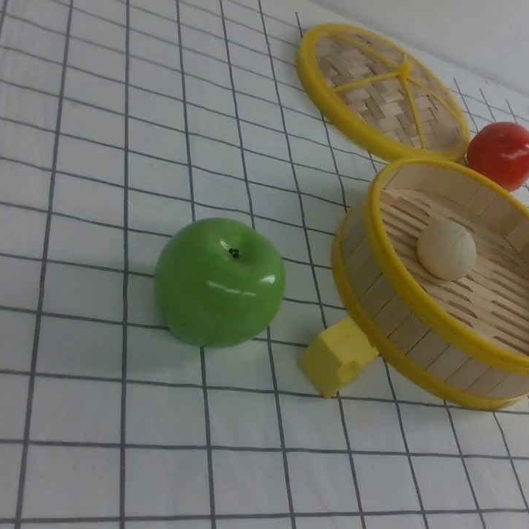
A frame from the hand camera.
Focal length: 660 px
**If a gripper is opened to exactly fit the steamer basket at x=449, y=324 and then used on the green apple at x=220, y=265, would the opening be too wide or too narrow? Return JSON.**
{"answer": "too wide"}

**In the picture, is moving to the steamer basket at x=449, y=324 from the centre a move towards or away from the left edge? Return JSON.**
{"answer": "away from"}

